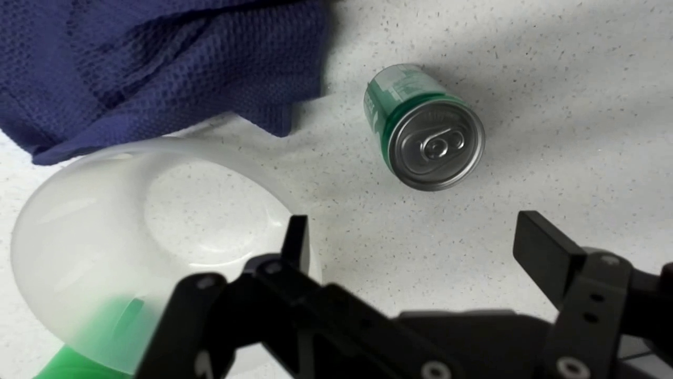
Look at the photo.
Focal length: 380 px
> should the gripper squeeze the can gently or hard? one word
gently
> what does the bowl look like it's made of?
translucent plastic
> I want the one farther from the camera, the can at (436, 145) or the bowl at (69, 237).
The bowl is more distant.
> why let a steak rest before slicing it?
Resting helps the meat hold on to its juices when it's cut.
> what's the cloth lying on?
a speckled white surface
